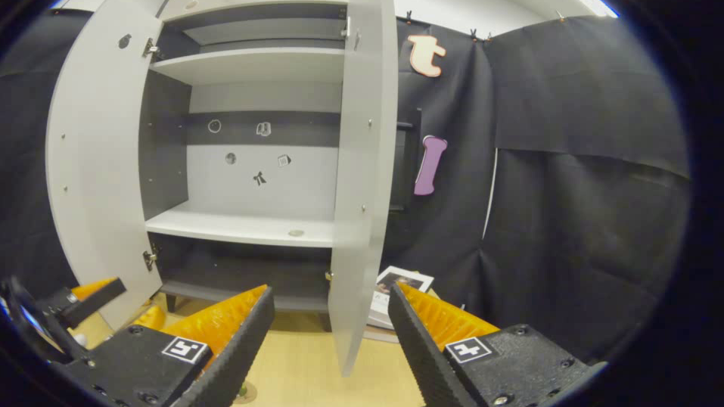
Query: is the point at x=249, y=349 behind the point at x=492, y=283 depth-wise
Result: no
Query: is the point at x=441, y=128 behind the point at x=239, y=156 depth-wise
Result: yes
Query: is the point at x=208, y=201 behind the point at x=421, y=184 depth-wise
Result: no
